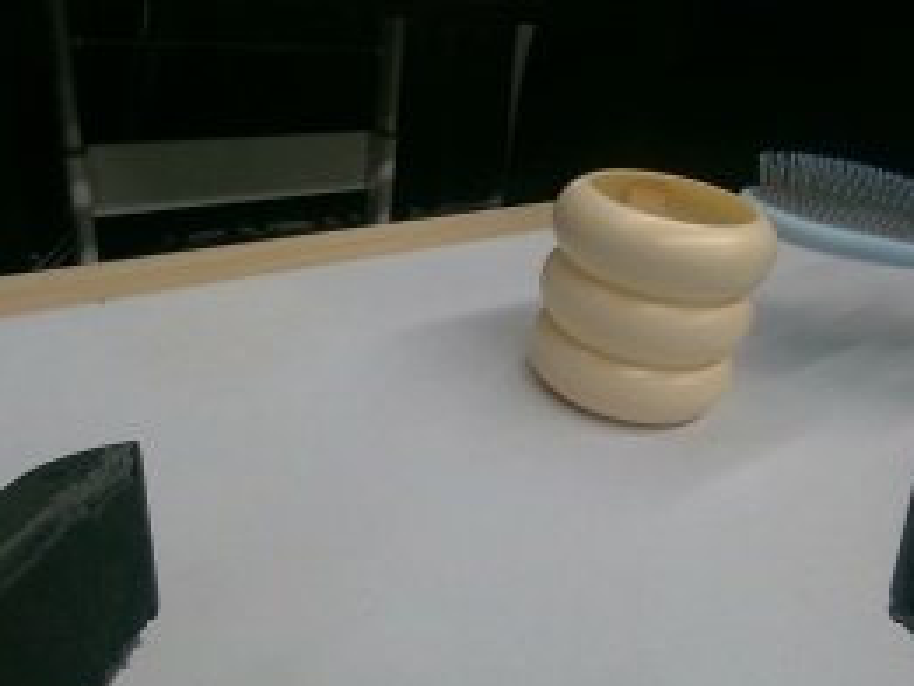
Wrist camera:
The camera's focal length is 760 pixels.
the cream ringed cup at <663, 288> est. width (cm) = 10
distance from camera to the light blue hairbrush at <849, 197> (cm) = 41
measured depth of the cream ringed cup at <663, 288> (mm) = 320
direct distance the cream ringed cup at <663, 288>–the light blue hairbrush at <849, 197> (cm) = 17
